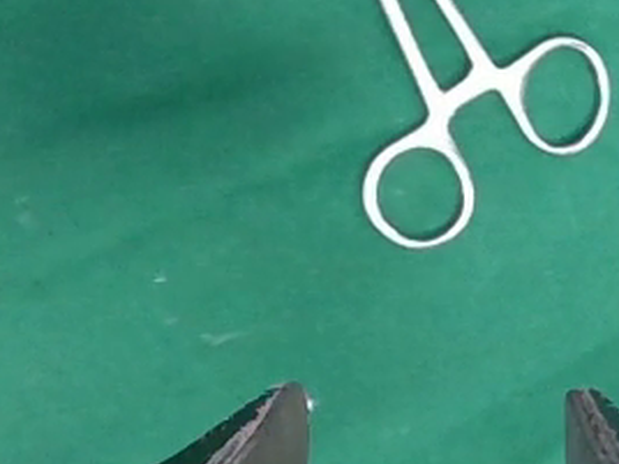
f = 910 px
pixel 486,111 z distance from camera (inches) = 9
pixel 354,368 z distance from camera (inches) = 10
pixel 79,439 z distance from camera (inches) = 9
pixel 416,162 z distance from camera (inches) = 9
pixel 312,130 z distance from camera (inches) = 9
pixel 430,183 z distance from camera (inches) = 9
